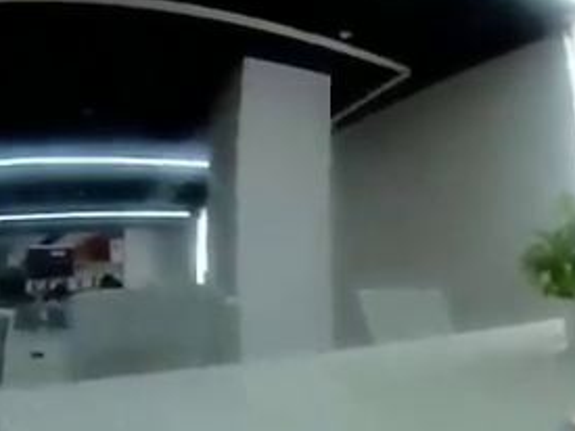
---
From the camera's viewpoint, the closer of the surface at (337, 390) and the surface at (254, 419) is the surface at (254, 419).
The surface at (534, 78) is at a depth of 7 ft.
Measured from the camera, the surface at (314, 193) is 10 ft away.
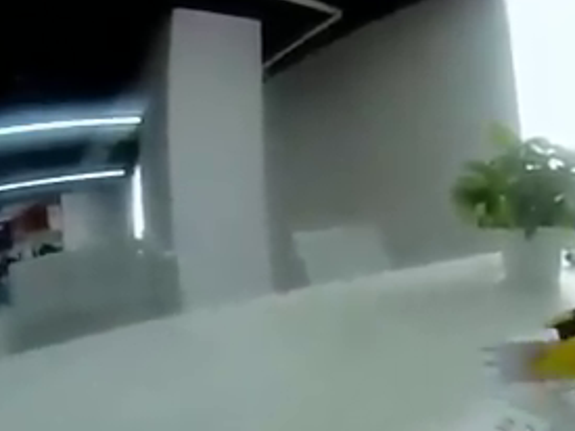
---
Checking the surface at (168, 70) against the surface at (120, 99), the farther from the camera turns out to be the surface at (120, 99).
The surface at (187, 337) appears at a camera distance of 2 ft.
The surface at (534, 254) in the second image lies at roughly 3 ft from the camera.
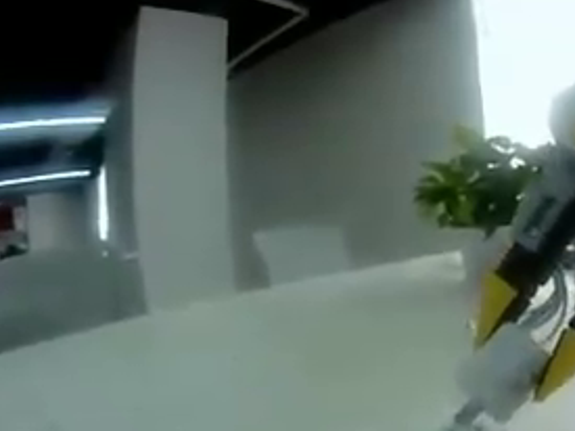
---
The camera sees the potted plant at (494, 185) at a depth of 3 ft.
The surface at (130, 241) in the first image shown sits 14 ft from the camera.
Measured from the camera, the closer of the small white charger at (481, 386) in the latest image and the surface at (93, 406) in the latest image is the small white charger at (481, 386) in the latest image.
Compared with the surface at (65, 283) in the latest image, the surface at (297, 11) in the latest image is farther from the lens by 6 ft.
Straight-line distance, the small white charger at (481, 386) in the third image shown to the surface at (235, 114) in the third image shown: 12 ft.
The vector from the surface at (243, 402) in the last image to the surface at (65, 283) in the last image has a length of 3 ft.
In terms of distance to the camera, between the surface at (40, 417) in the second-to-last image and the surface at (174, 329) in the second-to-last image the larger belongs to the surface at (174, 329) in the second-to-last image.
